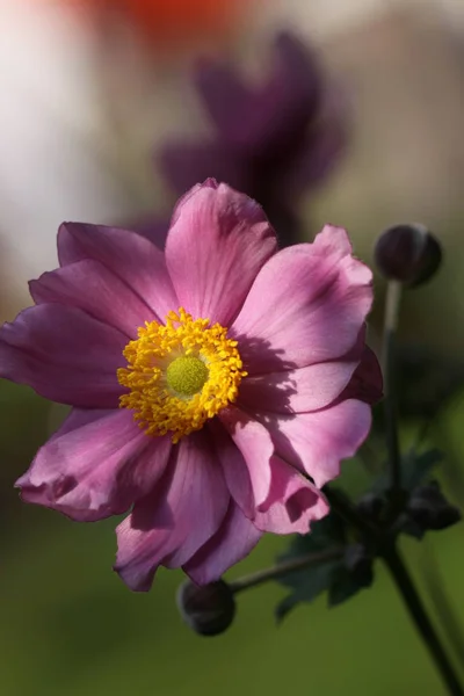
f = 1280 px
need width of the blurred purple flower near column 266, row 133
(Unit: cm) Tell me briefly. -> About 4.4 cm across.
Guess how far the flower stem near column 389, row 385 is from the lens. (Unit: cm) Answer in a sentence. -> The flower stem near column 389, row 385 sits about 23.1 cm away.
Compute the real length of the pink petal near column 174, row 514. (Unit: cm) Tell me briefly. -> About 2.5 cm, I think.
